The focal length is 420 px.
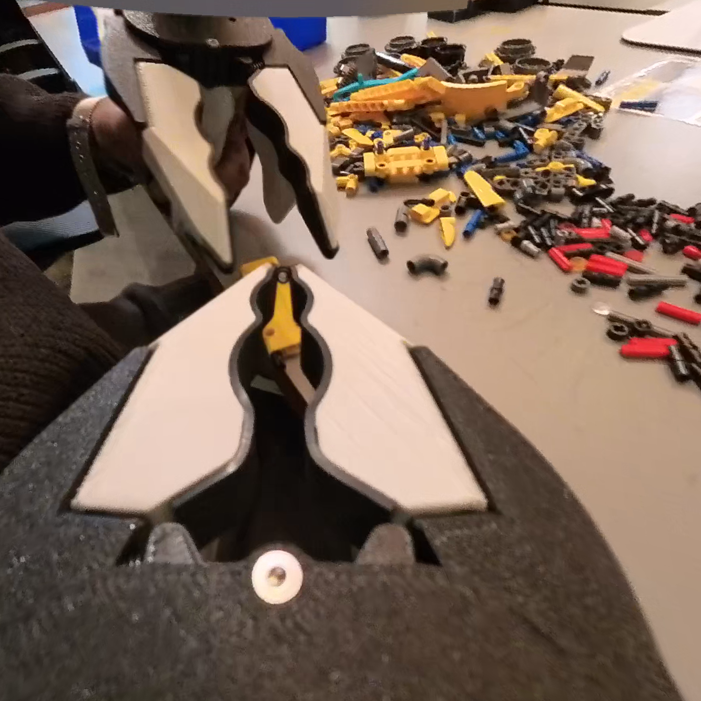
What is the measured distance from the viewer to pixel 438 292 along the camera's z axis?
0.232m

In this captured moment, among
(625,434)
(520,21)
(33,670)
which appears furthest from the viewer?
(520,21)

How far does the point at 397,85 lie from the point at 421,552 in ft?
1.226

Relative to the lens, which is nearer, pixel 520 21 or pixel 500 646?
pixel 500 646

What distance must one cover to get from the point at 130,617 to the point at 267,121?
0.193m

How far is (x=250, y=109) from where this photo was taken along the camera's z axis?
0.605 feet

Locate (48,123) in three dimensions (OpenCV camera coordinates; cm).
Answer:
(-22.1, -16.7, 26.6)

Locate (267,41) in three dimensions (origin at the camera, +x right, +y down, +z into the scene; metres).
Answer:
(-0.040, -0.151, 0.189)

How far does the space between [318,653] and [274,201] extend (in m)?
0.203

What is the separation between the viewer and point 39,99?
0.269m

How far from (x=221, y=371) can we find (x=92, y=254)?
100.7cm

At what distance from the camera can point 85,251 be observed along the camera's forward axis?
89.2 centimetres

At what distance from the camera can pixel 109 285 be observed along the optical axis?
81.7 centimetres

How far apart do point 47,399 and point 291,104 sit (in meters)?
0.163

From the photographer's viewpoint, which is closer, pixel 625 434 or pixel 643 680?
pixel 643 680

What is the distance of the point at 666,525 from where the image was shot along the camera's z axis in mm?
159

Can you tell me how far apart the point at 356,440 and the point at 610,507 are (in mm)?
125

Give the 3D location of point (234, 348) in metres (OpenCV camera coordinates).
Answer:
(-0.026, -0.001, 0.093)

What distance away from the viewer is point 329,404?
8.4cm

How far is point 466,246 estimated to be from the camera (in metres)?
0.255

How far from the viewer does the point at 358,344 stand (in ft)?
0.325

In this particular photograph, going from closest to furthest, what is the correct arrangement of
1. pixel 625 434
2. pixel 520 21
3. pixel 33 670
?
pixel 33 670 → pixel 625 434 → pixel 520 21
